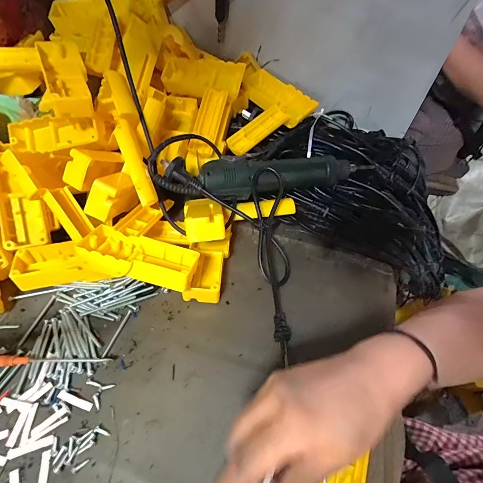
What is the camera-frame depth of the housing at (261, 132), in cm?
43.3
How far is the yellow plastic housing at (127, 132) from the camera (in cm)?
34.9
